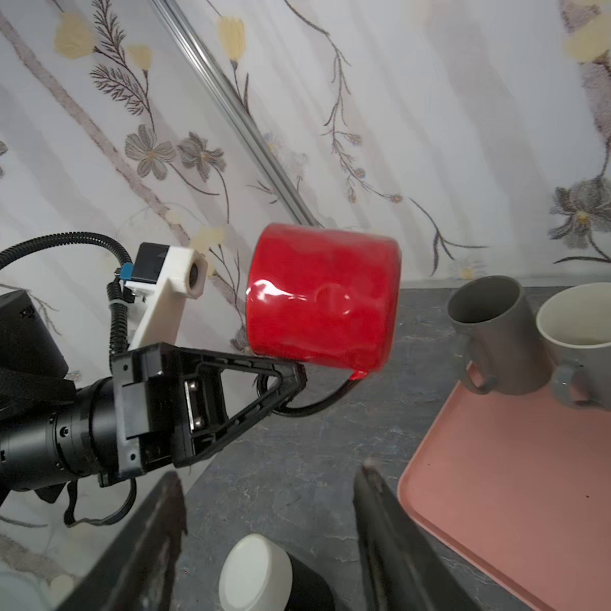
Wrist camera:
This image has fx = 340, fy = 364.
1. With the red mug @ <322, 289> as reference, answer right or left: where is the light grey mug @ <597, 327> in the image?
Right
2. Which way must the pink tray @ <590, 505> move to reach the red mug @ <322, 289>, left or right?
Left
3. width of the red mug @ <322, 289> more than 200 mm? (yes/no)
No
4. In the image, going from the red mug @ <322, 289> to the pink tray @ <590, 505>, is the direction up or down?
Down
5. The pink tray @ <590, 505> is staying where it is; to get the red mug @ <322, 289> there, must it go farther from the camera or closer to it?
Farther
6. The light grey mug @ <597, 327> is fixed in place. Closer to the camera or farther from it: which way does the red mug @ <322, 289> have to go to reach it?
Farther
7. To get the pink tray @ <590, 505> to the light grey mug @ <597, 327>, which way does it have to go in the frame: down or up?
Up
